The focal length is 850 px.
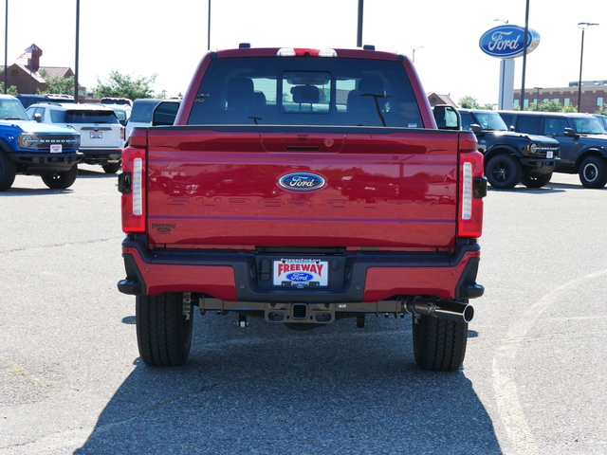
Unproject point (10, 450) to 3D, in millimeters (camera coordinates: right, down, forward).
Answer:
(-1323, 1010, 3840)

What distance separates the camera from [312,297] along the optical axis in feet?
14.9

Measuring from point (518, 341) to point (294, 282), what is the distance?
230cm

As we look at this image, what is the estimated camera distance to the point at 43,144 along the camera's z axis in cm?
1734

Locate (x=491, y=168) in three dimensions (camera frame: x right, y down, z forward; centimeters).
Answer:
(484, -152, 2183)

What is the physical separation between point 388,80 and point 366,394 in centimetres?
218

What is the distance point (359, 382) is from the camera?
16.6 feet

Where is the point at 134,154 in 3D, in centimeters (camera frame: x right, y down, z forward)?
(-90, -39, 452)

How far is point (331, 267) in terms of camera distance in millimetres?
4566

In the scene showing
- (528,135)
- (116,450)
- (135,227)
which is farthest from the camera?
(528,135)

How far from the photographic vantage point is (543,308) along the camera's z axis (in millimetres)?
7340

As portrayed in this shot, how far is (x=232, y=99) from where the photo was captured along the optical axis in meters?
5.74

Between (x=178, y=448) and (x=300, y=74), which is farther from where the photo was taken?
(x=300, y=74)

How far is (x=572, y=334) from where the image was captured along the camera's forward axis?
637cm

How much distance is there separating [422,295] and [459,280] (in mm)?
272

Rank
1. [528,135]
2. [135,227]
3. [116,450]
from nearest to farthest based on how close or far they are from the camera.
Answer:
[116,450], [135,227], [528,135]

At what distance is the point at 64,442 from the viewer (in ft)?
13.0

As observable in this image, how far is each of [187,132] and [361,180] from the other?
3.14 feet

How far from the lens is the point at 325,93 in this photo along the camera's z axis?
5.78 meters

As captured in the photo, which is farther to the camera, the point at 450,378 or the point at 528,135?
the point at 528,135

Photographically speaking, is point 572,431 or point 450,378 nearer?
point 572,431

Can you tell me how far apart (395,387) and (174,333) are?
4.45 feet

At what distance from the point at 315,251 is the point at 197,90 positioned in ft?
5.59
